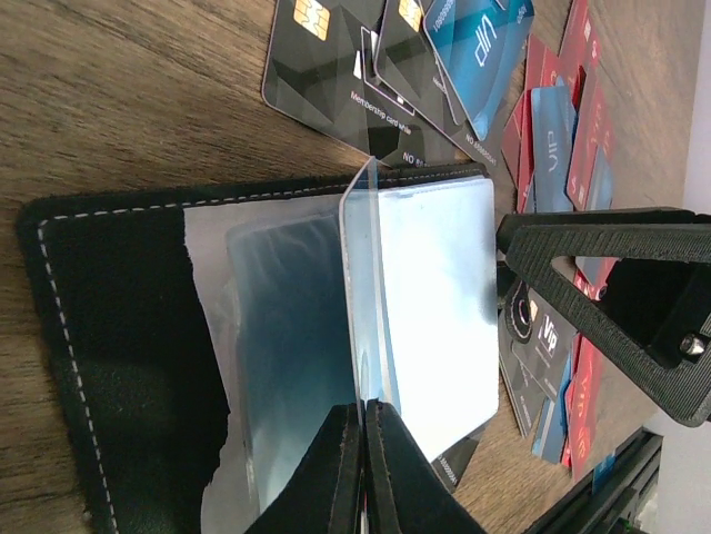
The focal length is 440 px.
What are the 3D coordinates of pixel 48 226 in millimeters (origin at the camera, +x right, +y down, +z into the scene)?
(-53, -8, 74)

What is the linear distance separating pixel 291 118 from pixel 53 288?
0.065 meters

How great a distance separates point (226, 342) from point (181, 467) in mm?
28

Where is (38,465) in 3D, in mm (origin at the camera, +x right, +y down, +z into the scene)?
(-57, 35, 76)

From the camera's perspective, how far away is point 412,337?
13.8 centimetres

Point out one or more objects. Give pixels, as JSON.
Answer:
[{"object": "small silver screw", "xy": [696, 347]}]

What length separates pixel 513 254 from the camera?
15.6 centimetres

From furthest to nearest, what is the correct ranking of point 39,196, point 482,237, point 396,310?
point 482,237 > point 396,310 > point 39,196

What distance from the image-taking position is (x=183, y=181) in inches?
3.58

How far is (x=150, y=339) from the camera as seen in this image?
0.087 m

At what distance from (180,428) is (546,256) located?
0.126 m

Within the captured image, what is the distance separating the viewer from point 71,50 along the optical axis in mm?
75

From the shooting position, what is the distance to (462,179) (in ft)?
0.500

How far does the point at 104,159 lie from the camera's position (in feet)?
0.262

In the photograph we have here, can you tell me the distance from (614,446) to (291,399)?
42.8cm

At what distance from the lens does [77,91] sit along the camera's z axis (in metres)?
0.076

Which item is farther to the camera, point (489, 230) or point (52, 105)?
point (489, 230)

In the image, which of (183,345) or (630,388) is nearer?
(183,345)
